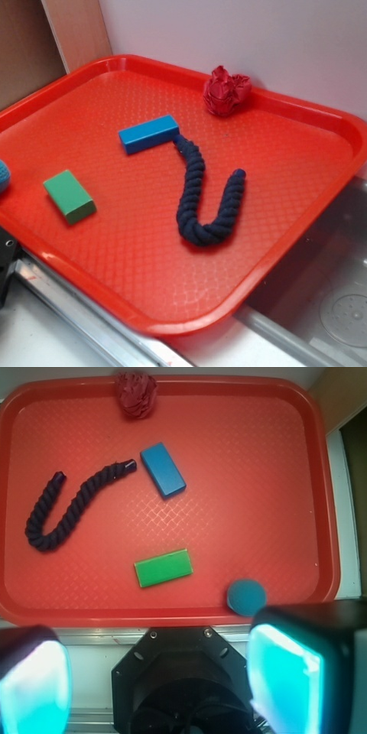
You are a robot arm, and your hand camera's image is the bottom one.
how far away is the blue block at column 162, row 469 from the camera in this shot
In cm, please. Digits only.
30.6

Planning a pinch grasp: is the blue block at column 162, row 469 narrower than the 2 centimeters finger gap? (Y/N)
N

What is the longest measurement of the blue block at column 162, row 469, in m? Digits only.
0.066

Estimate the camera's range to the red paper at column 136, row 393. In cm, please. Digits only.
30.2

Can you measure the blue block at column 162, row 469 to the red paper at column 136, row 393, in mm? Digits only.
100

